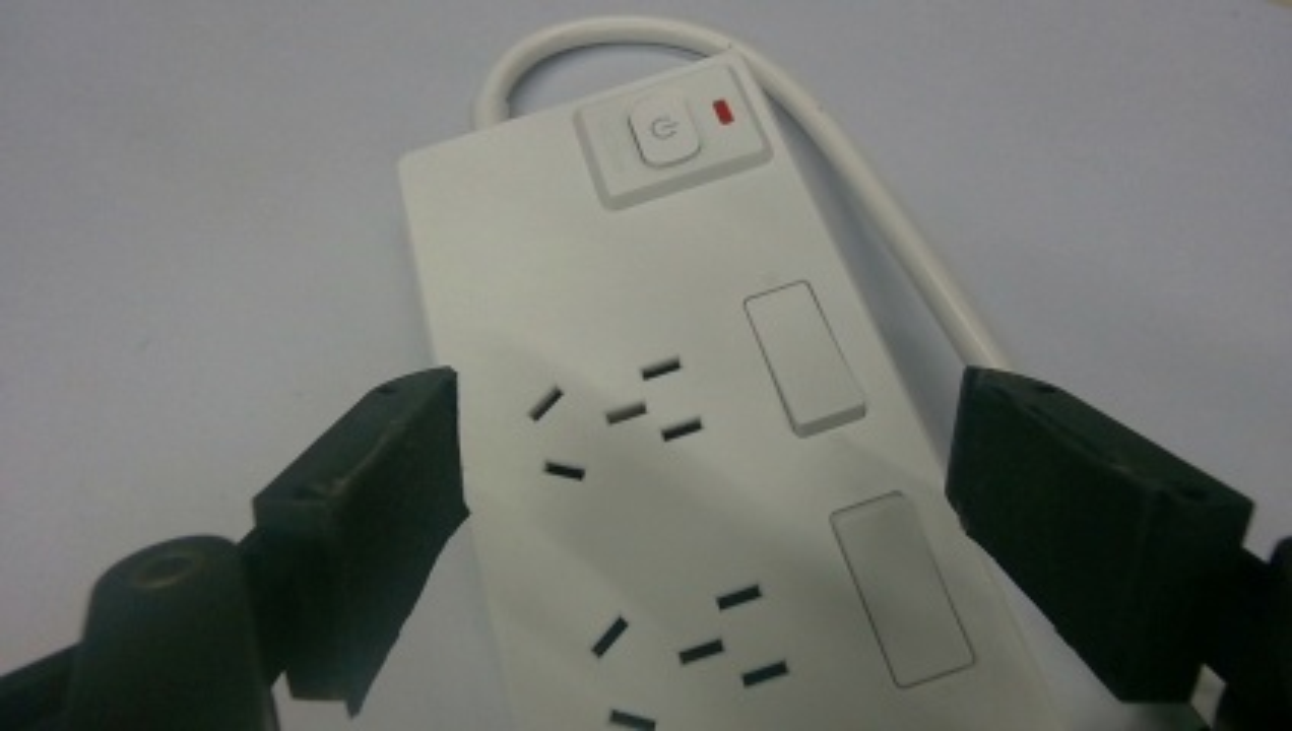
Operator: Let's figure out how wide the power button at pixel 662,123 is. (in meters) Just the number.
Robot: 0.013
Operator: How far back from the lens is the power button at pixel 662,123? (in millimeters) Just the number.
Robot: 144
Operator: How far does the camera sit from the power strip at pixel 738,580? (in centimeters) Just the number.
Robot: 11.3
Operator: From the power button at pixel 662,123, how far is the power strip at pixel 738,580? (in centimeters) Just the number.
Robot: 9.5
